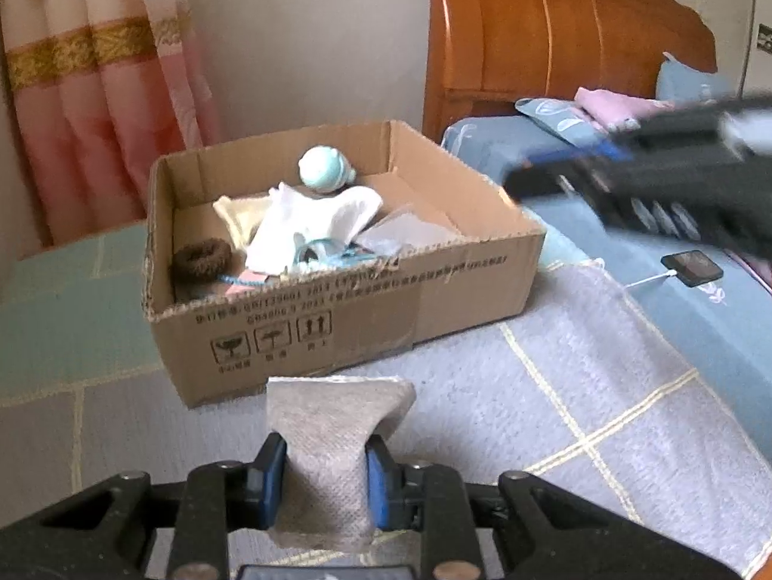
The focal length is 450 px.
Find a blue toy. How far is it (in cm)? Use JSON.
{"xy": [323, 166], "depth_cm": 40.4}
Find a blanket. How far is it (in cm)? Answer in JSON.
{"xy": [600, 416], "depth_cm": 25.4}
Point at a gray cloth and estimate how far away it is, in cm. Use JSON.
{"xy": [332, 445], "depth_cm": 13.8}
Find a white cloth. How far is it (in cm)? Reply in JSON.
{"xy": [314, 223], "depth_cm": 31.7}
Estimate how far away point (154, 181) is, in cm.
33.9
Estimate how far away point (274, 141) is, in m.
0.41
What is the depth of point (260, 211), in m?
0.38
